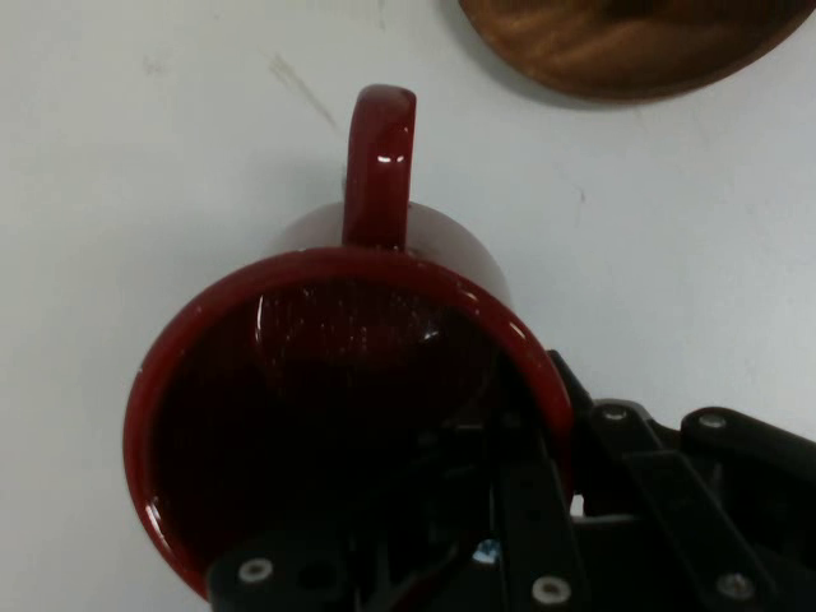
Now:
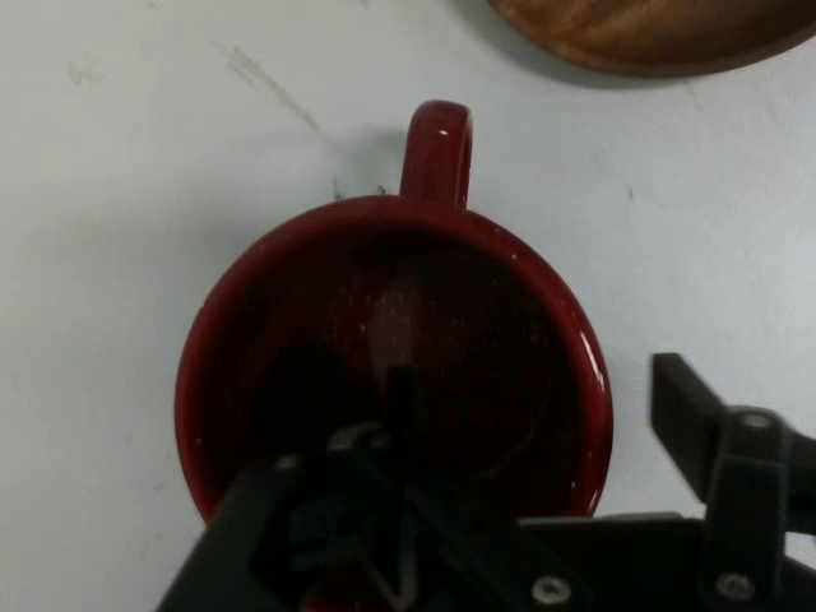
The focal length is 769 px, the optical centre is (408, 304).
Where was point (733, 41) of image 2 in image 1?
[669, 74]
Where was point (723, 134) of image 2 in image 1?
[662, 151]
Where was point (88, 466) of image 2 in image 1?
[121, 384]
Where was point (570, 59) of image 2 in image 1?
[536, 79]
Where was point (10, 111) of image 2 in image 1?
[94, 92]
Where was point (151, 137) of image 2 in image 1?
[201, 120]
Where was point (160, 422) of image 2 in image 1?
hidden
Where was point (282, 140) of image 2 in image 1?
[304, 130]
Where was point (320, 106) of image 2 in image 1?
[337, 105]
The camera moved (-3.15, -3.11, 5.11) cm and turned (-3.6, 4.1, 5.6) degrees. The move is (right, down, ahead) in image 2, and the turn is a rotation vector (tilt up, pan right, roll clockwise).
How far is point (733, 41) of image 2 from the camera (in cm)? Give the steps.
Same point in image 1: (669, 74)
Lens distortion: small
Corrected for the turn = (669, 74) rotated by (3.6, -4.1, -5.6) degrees = (588, 4)
Disparity in x = 588 - 733 = -145 px
Pixels from centre = 588 - 408 = 180 px
Depth = (focal length * move right - pixels from centre * move ahead) / disparity = (769 * (-3.15) - 180 * 5.11) / (-145) = (-2422.35 - 919.8) / (-145) = -3342.15 / (-145) = 23.0 cm
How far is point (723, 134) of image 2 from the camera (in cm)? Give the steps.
Same point in image 1: (662, 151)
Lens distortion: small
Corrected for the turn = (662, 151) rotated by (3.6, -4.1, -5.6) degrees = (587, 82)
Disparity in x = 587 - 723 = -136 px
Pixels from centre = 587 - 408 = 179 px
Depth = (focal length * move right - pixels from centre * move ahead) / disparity = (769 * (-3.15) - 179 * 5.11) / (-136) = (-2422.35 - 914.69) / (-136) = -3337.04 / (-136) = 24.5 cm
